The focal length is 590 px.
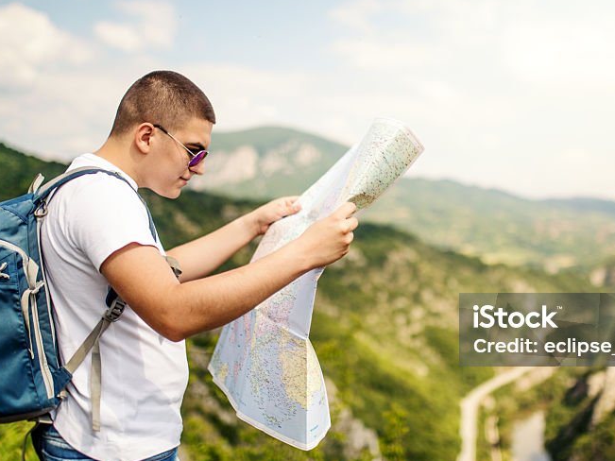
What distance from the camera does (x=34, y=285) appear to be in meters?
1.78

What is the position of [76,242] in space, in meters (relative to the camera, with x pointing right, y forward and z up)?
(-0.63, 1.70, -0.03)

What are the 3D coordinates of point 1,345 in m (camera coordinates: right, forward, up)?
(-0.88, 1.80, -0.33)

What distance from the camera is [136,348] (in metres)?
1.84

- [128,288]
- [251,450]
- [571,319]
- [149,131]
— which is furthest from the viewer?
[571,319]

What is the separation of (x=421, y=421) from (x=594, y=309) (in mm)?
22668

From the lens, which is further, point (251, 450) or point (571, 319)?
point (571, 319)

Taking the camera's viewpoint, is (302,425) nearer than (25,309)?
No

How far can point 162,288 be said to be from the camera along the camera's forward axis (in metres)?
1.55

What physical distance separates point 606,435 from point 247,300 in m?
59.1

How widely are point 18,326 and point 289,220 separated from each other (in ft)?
3.41

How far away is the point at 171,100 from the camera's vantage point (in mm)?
1928

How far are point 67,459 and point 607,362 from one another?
7517cm

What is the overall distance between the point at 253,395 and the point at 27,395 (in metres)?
0.79

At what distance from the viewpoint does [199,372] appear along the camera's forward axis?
16.5 metres

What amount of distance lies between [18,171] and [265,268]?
1881 inches

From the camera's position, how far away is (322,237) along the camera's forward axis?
173 cm

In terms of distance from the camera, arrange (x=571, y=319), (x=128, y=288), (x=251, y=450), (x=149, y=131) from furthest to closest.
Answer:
(x=571, y=319) → (x=251, y=450) → (x=149, y=131) → (x=128, y=288)

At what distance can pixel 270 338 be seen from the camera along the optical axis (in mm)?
2261

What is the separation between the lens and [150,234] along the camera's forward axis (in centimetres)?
167

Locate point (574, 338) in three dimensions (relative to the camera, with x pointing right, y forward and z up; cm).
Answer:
(2169, 4610, -879)

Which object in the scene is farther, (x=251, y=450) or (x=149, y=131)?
(x=251, y=450)

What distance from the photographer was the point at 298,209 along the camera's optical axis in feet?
8.09
